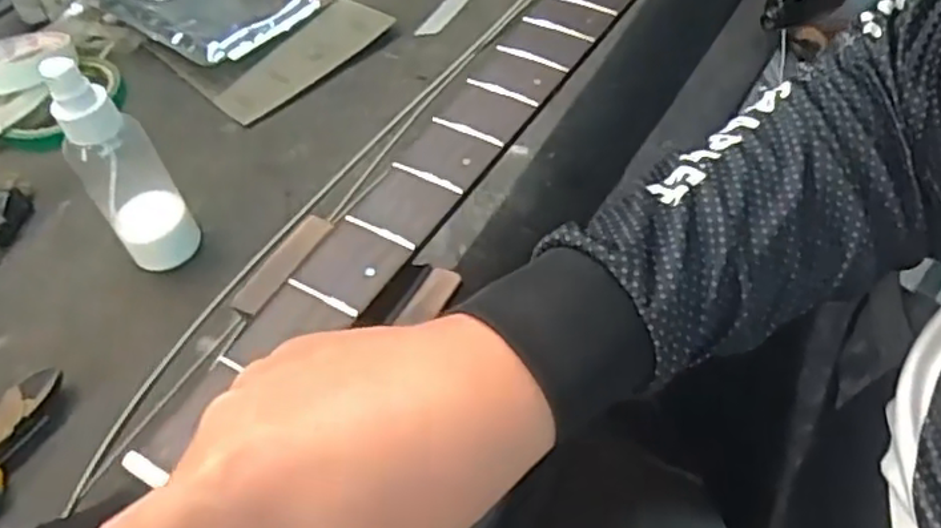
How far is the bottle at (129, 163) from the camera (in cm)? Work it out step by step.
Endpoints: (50, 56), (179, 265)
Actual span ≈ 13.2 cm
Span in the image = √((179 - 50)² + (265 - 56)²) = 246 px
Focal length ≈ 780 px
Depth = focal length · actual span / span in the image = 780 · 13.2 / 246 = 41.9 cm
